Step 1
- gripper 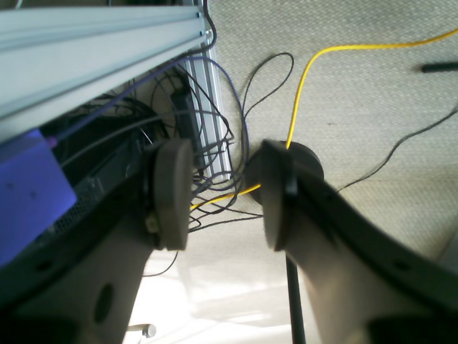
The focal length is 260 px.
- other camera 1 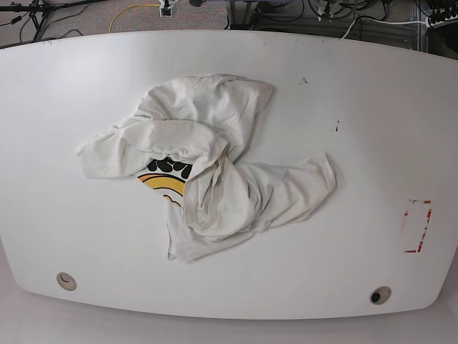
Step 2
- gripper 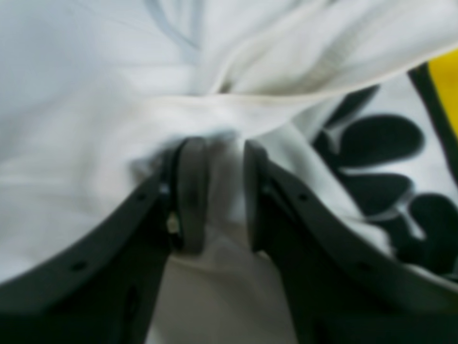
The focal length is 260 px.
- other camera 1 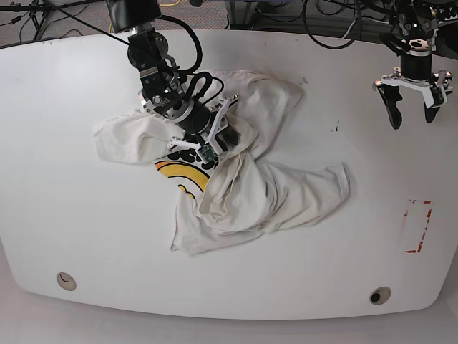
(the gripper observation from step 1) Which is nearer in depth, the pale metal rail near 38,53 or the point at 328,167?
pale metal rail near 38,53
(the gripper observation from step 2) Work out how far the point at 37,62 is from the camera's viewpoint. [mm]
185
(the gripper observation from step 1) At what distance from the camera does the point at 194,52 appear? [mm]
552
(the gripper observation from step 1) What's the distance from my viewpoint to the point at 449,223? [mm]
777
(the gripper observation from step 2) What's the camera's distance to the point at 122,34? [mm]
185
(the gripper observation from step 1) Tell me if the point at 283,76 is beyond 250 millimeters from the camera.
Yes
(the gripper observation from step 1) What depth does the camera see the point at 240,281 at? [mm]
1050
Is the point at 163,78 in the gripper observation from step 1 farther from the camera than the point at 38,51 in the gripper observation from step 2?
Yes
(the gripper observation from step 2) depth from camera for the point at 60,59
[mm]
184
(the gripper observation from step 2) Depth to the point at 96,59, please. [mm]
183
